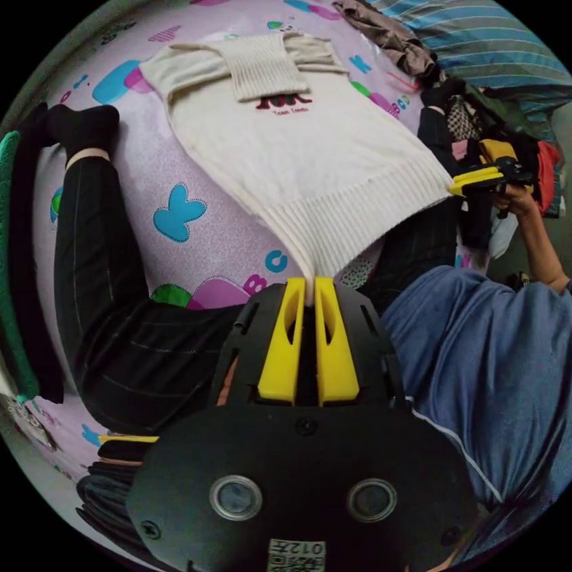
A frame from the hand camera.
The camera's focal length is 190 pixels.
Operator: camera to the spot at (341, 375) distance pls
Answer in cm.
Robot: About 6.6 cm.
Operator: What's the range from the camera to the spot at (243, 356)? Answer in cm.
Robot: About 7.5 cm.
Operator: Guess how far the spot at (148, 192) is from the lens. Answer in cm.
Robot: About 23.6 cm.
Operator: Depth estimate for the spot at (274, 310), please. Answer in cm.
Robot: About 9.7 cm.
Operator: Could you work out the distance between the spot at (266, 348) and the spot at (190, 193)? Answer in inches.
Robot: About 11.3 in.
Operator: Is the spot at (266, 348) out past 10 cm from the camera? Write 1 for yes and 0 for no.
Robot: 0
